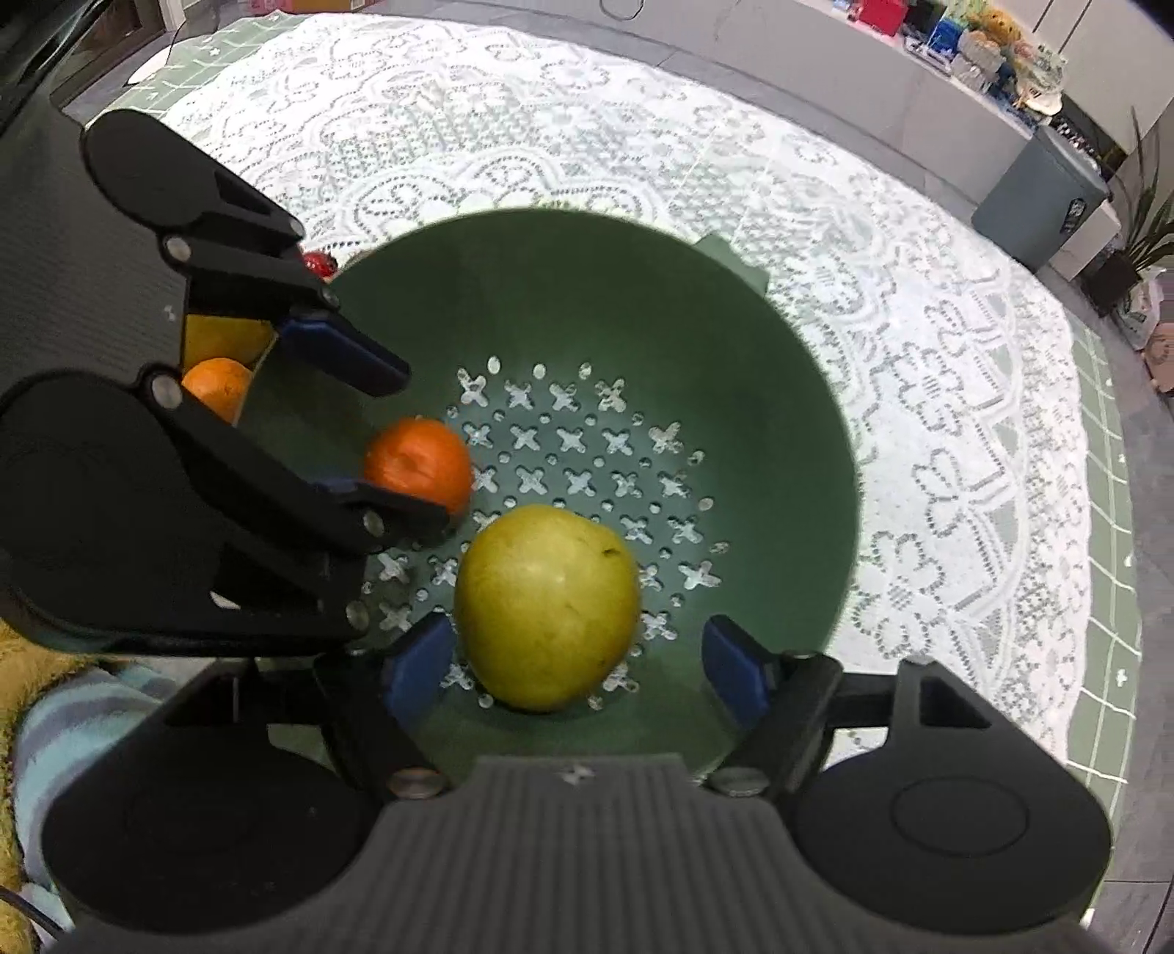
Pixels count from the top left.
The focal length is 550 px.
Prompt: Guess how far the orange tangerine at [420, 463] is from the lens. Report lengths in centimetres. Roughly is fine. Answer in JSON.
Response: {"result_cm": 19}

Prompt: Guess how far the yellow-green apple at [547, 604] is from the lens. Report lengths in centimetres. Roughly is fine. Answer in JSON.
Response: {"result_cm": 14}

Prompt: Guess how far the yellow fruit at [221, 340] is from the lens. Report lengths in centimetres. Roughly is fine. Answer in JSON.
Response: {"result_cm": 20}

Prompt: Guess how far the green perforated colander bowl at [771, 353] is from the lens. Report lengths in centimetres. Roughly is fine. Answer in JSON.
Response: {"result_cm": 19}

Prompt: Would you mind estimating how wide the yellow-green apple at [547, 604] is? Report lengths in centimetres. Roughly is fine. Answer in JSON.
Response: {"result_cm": 5}

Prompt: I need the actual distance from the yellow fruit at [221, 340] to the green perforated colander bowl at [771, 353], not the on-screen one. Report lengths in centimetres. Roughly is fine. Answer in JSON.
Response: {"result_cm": 23}

